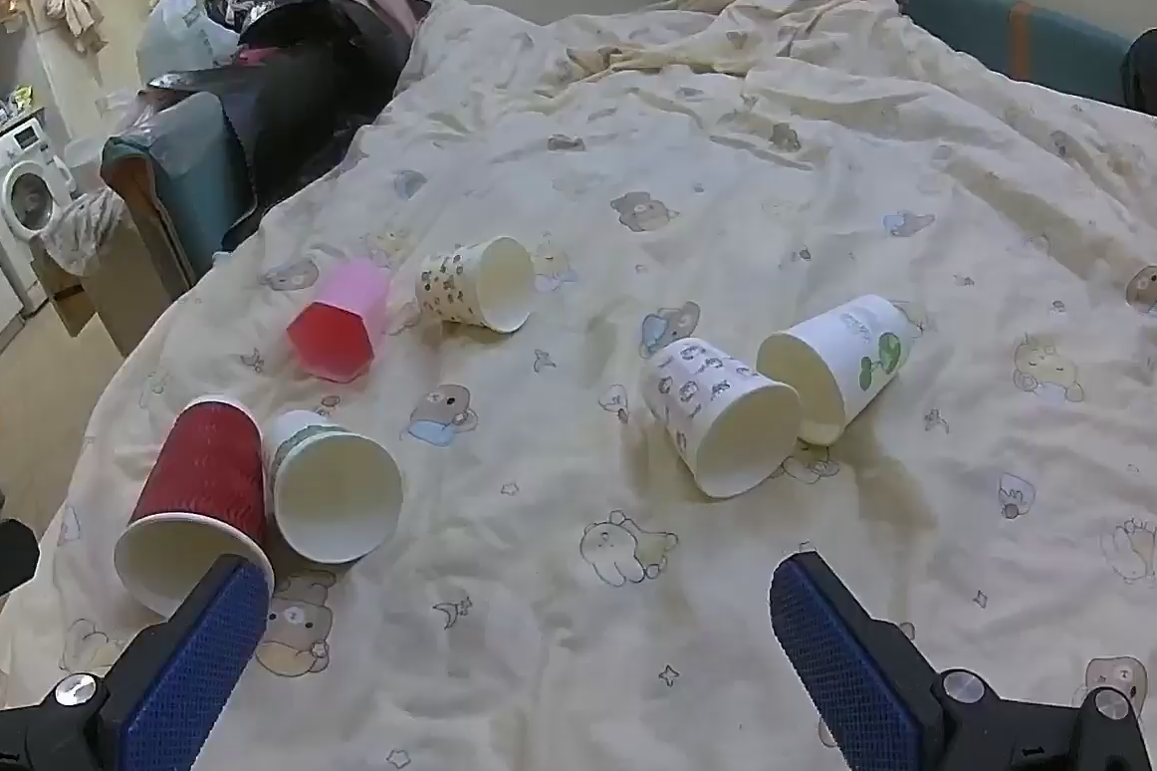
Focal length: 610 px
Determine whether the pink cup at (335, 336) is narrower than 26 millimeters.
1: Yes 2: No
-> 2: No
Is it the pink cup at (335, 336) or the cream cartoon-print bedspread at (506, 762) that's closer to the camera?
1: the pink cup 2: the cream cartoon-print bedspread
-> 2: the cream cartoon-print bedspread
